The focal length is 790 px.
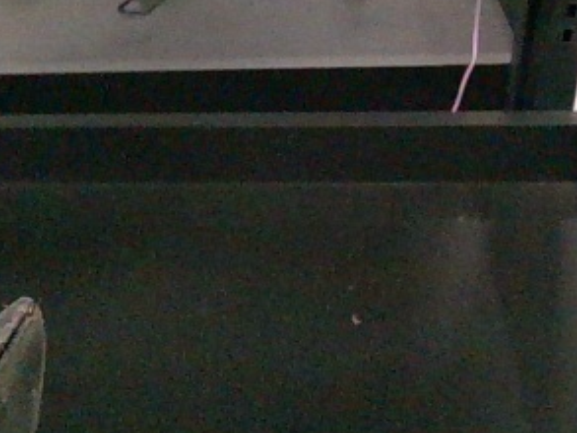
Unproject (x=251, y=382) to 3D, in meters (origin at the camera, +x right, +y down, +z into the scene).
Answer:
(-0.029, 0.127, 0.616)

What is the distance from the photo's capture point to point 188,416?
592 millimetres

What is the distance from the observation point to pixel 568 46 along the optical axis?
743 mm

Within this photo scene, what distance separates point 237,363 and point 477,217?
28.4 centimetres

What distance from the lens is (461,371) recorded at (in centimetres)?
61.8

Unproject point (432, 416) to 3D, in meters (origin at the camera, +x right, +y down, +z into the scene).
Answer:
(0.106, 0.146, 0.586)

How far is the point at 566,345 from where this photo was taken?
63.3 cm

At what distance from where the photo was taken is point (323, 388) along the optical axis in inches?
24.05

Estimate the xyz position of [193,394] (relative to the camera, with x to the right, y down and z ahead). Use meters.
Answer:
(-0.072, 0.134, 0.609)

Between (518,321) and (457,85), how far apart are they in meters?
0.31

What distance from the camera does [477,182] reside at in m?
0.81

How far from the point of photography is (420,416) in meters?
0.59

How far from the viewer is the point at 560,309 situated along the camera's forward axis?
66.4 cm

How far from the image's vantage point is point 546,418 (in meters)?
0.58

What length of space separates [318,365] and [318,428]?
0.06 meters

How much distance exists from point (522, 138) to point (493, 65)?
0.11 m
